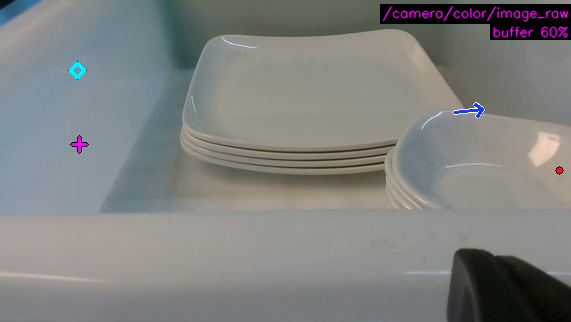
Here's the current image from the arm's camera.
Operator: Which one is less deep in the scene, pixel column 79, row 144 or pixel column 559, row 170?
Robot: pixel column 559, row 170
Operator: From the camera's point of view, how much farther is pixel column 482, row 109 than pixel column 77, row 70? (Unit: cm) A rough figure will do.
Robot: 9
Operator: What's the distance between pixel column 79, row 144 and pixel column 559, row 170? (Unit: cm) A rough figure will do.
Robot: 33
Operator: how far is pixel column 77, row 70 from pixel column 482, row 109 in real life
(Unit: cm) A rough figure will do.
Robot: 36
